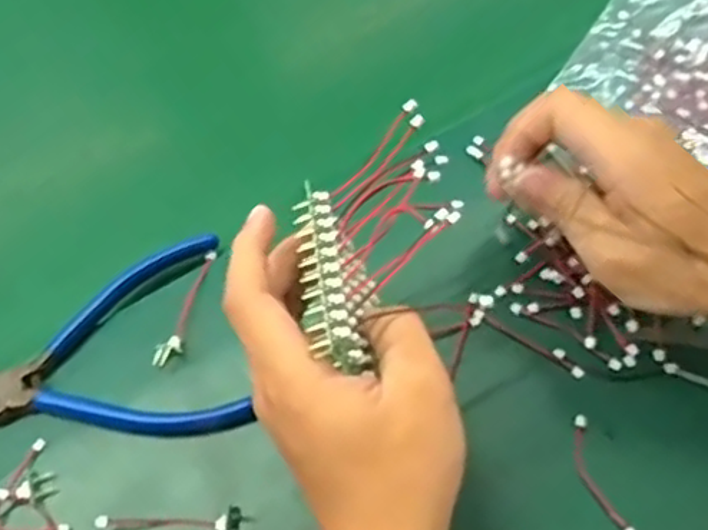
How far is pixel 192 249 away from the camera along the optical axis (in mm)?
446

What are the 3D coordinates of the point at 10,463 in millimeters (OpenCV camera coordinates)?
(-161, 92, 404)

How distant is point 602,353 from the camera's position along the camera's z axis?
39.8cm

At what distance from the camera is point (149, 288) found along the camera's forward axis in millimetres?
445

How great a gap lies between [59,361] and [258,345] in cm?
15.7

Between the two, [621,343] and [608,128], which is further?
[621,343]

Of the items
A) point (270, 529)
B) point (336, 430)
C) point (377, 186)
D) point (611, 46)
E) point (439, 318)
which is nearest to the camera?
point (336, 430)

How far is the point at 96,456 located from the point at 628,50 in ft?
1.155

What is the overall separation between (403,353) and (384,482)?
46mm

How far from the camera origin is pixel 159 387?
0.412 meters

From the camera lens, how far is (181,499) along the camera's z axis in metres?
0.391

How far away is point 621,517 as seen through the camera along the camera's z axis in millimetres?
367

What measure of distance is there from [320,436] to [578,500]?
0.145 metres

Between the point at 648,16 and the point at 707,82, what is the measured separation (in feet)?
0.197

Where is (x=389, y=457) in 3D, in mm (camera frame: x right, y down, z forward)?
(13, 68, 305)

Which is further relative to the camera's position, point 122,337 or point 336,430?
point 122,337

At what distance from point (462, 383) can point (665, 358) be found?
9.6 cm

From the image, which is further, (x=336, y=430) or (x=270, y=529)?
(x=270, y=529)

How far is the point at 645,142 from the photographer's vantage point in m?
0.323

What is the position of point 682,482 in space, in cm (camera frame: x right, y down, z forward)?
(14.4, 9.5, 37.5)

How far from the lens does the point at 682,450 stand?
1.240 ft

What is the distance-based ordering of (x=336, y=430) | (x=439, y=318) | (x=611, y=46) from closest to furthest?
(x=336, y=430), (x=439, y=318), (x=611, y=46)

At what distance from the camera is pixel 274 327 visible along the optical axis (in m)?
0.314
